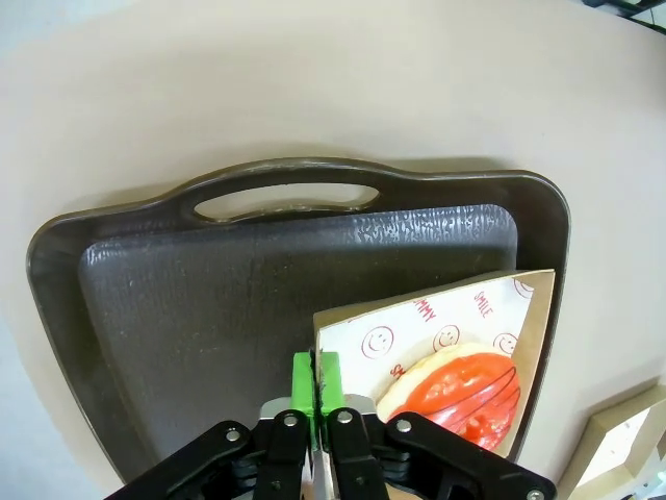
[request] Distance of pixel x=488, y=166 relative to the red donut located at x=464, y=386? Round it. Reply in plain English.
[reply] ~12 cm
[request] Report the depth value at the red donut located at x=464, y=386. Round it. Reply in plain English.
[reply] Roughly 16 cm.
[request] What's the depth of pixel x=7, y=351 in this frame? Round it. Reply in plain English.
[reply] Approximately 20 cm.
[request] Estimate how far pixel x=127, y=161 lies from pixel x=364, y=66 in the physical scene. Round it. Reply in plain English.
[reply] Just about 13 cm.
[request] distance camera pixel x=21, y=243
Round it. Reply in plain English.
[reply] 18 cm or so.
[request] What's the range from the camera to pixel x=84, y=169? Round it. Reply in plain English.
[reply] It's about 17 cm away.
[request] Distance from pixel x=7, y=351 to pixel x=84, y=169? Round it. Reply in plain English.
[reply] I'd say 16 cm.
